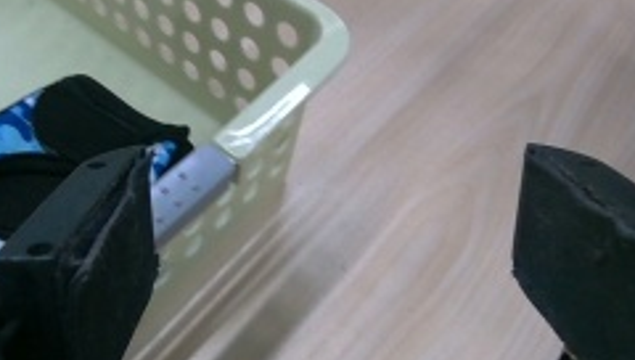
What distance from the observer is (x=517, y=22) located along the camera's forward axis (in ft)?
1.103

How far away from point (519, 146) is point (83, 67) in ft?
0.694

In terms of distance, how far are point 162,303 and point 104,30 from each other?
0.461 feet

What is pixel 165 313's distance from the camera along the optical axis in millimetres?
204

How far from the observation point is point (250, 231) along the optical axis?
22.9 cm

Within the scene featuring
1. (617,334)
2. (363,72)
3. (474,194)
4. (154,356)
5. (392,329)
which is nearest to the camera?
(617,334)

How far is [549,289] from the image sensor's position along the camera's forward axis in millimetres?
91

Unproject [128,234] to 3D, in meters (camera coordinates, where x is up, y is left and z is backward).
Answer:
(-0.008, 0.028, -0.085)

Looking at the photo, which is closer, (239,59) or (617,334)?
(617,334)

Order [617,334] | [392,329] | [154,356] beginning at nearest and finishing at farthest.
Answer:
[617,334] < [154,356] < [392,329]

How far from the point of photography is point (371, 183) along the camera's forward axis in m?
0.252

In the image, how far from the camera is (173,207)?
0.134 meters

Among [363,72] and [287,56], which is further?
[363,72]

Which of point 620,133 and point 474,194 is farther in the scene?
point 620,133

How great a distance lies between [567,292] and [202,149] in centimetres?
9.1

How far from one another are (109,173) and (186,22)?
154mm

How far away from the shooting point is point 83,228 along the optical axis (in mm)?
73

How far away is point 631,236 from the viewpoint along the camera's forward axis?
72 millimetres

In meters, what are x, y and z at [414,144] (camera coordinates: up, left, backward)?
(0.017, -0.045, -0.270)

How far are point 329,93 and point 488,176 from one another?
0.083 meters

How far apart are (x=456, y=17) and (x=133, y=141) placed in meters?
0.211

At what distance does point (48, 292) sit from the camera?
6.5 centimetres

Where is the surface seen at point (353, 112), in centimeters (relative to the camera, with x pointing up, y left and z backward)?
(3.3, -1.7, -27.5)
